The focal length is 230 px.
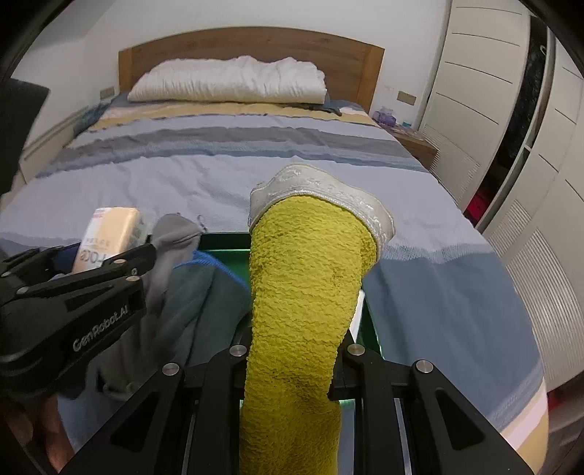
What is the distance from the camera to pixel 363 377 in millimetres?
66

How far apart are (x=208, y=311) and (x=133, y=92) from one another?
121.7 cm

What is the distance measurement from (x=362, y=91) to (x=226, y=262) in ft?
4.70

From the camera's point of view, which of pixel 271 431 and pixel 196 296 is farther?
pixel 196 296

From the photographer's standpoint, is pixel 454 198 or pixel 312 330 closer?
pixel 312 330

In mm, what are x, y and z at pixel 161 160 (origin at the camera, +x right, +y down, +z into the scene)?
(-289, -205, 420)

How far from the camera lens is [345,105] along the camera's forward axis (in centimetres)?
100.4

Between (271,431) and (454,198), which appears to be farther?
(454,198)

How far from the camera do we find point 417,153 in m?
1.15

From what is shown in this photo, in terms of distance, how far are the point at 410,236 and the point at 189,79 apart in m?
1.08

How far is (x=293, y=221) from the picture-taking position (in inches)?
3.56

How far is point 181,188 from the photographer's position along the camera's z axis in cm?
34.9

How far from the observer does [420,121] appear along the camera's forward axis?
124.0 cm

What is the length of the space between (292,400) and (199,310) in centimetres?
13.9

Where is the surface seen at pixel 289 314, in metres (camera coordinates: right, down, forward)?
(-0.001, 0.021, 0.075)

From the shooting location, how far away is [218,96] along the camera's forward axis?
799 millimetres

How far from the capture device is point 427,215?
39.5 cm

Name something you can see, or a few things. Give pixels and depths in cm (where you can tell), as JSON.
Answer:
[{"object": "yellow towel", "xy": [303, 292], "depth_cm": 7.8}, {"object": "grey cloth", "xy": [175, 234]}]
